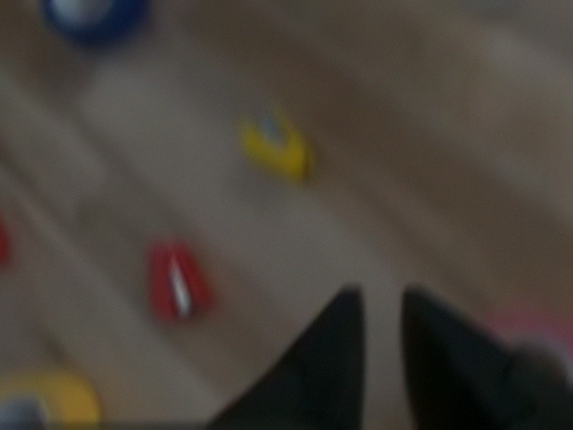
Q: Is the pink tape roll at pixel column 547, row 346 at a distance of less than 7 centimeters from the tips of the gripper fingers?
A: no
